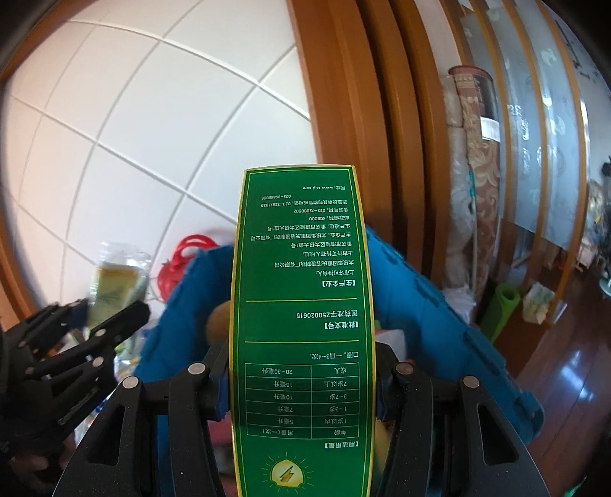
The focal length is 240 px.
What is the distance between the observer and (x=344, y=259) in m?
0.098

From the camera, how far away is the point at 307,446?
0.074m

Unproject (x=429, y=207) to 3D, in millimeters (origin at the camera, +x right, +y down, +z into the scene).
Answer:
(457, -188, 741)

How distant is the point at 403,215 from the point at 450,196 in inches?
9.43

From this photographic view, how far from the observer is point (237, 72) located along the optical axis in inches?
21.51

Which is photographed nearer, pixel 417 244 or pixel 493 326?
pixel 417 244

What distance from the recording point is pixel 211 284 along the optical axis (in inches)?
20.87

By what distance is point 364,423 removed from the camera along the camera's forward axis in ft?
0.247

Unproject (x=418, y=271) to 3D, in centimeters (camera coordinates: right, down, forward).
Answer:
(45.4, 4.1, 83.3)

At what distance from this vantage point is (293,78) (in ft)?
1.942

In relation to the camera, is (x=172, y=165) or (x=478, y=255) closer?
(x=172, y=165)

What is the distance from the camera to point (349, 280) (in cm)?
9.6

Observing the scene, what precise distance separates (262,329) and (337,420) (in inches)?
1.91

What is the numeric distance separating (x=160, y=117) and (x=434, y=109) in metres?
0.892

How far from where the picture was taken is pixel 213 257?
562 millimetres

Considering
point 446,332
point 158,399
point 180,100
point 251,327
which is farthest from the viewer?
point 180,100

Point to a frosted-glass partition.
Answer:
(553, 133)

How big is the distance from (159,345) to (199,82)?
0.732m
